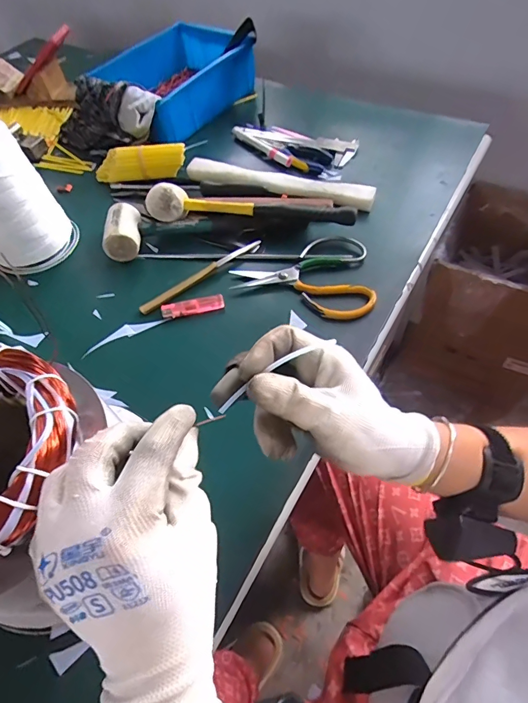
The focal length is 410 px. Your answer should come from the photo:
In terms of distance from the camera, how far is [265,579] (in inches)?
38.57

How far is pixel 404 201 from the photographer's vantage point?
2.081 feet

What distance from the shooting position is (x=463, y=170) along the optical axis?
662 mm

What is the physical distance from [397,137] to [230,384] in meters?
0.68

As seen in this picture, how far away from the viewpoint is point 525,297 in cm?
91.3

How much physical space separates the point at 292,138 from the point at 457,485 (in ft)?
2.12

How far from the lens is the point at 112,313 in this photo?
1.707 ft

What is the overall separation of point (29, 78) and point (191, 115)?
39.0 cm

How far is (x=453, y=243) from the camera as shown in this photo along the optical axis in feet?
4.20

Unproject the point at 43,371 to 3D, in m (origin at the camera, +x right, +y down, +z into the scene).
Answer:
(-0.135, 0.012, 0.247)

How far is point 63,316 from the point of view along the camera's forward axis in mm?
526

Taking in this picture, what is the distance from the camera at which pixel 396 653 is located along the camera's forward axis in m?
0.35

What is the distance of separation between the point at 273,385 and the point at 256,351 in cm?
2.5

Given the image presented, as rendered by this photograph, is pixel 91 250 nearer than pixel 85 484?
No

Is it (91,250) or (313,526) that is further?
(313,526)

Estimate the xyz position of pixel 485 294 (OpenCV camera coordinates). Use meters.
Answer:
(0.517, -0.132, 0.946)

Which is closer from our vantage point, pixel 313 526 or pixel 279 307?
pixel 279 307

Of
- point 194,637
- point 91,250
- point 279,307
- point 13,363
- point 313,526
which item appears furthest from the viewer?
point 313,526

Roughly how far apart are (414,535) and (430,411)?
777mm

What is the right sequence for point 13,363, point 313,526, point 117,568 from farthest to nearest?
1. point 313,526
2. point 13,363
3. point 117,568

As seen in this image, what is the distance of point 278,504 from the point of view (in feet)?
1.20

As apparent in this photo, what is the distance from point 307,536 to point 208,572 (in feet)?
2.16

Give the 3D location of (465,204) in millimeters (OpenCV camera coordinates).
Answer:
(580, -422, 1164)
